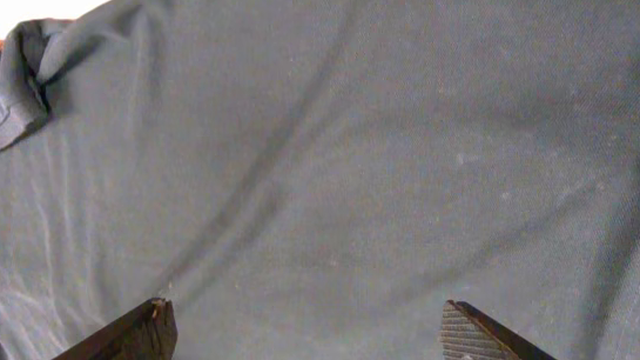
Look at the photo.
Q: Camera distance of the spot at pixel (258, 306)?
(A) 0.253 metres
(B) 0.070 metres
(C) 0.133 metres
A: A
Q: Depth-wise, how much farther is the spot at pixel (204, 160) than the spot at pixel (473, 53)?
(A) 0.065 metres
(B) 0.030 metres
A: A
Q: am i right that the spot at pixel (457, 340) is further from camera than the spot at pixel (578, 115)
(A) No
(B) Yes
A: A
Q: Roughly how far is the spot at pixel (204, 160) from the spot at pixel (578, 115) in the actual scene?
(A) 0.095 metres
(B) 0.400 metres
(C) 0.195 metres
A: C
Q: Camera distance of the spot at pixel (557, 264)?
(A) 0.113 metres
(B) 0.183 metres
A: B
